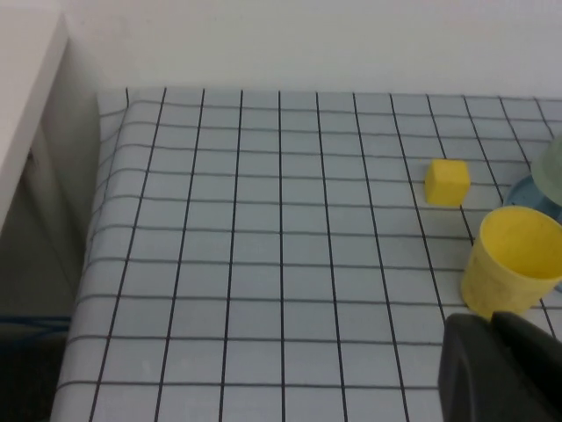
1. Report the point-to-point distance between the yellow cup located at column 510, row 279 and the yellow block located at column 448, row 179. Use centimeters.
Around 15.1 cm.
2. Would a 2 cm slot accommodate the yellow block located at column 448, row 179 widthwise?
No.
